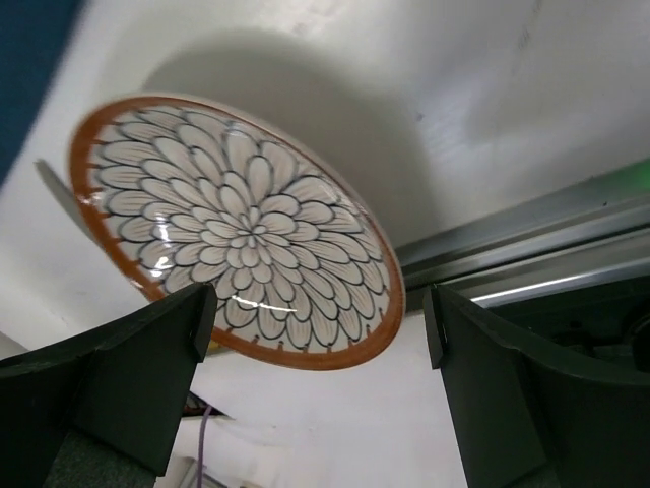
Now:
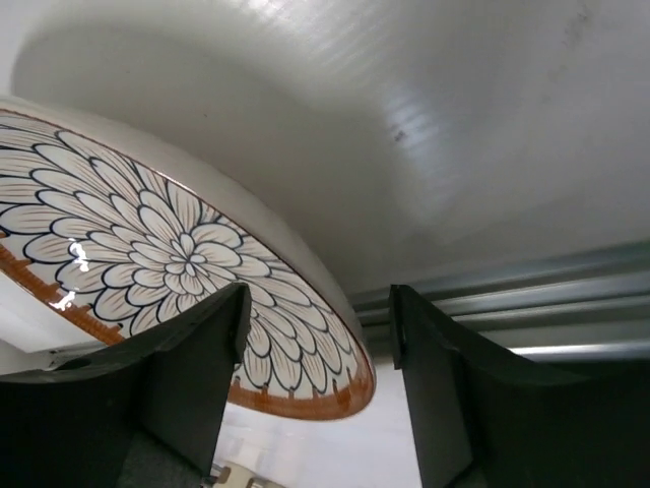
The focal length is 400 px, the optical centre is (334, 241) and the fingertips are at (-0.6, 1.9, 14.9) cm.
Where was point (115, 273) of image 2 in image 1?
[184, 253]
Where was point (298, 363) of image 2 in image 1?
[334, 321]
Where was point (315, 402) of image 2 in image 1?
[350, 350]
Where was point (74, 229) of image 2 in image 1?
[160, 212]
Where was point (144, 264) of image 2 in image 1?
[211, 242]
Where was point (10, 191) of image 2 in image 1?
[121, 178]
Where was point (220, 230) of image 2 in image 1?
[284, 200]
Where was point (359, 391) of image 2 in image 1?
[388, 328]
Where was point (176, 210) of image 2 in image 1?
[250, 186]
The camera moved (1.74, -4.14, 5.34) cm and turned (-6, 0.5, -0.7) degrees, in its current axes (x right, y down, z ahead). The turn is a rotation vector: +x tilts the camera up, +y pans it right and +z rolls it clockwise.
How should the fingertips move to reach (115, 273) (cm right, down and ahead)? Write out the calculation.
In image 1: (184, 253)
Lens distortion: small
Without the rotation = (184, 253) rotated by (6, -0.5, 0.7) degrees = (180, 209)
Disparity in x = 180 - 115 = 65 px
Pixels from centre = 180 - 334 = -154 px
Depth = (focal length × move right - pixels from centre × move ahead) / disparity = (400 × 1.74 - (-154) × 5.34) / 65 = (696 - (-822.36)) / 65 = 1518.36 / 65 = 23.4 cm
Right of the camera = (x - centre x) × depth / focal length = (115 - 334) × 23.4 / 400 = -12.8 cm
Down from the camera = (y - centre y) × depth / focal length = (273 - 241) × 23.4 / 400 = 1.9 cm
Offset = (right, down, depth) - fingertips = (-12.8, 1.9, 23.4) - (-0.6, 1.9, 14.9) = (-12.2, 0.0, 8.5) cm
Would closing now pinch that exact spot? no
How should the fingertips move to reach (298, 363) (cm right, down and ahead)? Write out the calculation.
In image 1: (334, 321)
Lens distortion: small
Without the rotation = (334, 321) rotated by (6, -0.5, 0.7) degrees = (330, 278)
Disparity in y = 278 - 363 = -85 px
Pixels from centre = 278 - 241 = 37 px
Depth = (focal length × move down - pixels from centre × move ahead) / disparity = (400 × (-4.14) - 37 × 5.34) / (-85) = (-1656 - 197.58) / (-85) = -1853.58 / (-85) = 21.8 cm
Right of the camera = (x - centre x) × depth / focal length = (298 - 334) × 21.8 / 400 = -2.0 cm
Down from the camera = (y - centre y) × depth / focal length = (363 - 241) × 21.8 / 400 = 6.6 cm
Offset = (right, down, depth) - fingertips = (-2.0, 6.6, 21.8) - (-0.6, 1.9, 14.9) = (-1.4, 4.7, 6.9) cm
Would closing now pinch that exact spot? no
